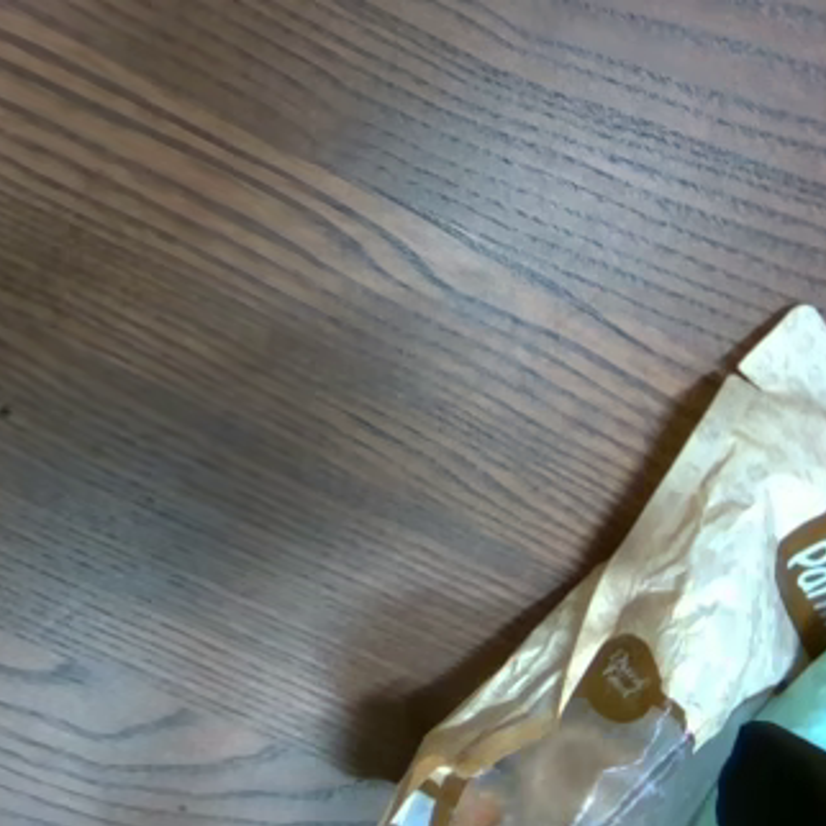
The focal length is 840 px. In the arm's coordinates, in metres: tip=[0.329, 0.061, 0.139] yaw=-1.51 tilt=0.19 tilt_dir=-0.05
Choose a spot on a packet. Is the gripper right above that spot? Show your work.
Packet: at (809, 524)
Where the gripper would land: (303, 447)
Error right in the image ≈ 0.134 m
Error up in the image ≈ -0.014 m
Image right, in the arm's axes = (cos(yaw), sin(yaw)) = (cos(-1.51), sin(-1.51)) = (0.061, -0.998)
Image up, in the arm's axes = (-sin(yaw), cos(yaw)) = (0.998, 0.061)
Move = error right × image right + error up × image up = 0.134 × (0.061, -0.998) + (-0.014) × (0.998, 0.061) = (-0.006, -0.135) m
Target = tip + move = (0.329, 0.061) + (-0.006, -0.135) = (0.323, -0.074) m
Length of the move = √((-0.006)² + (-0.135)²) = 0.135 m
Lined up (within 0.02 m)? 0.135 ≥ 0.02, so no
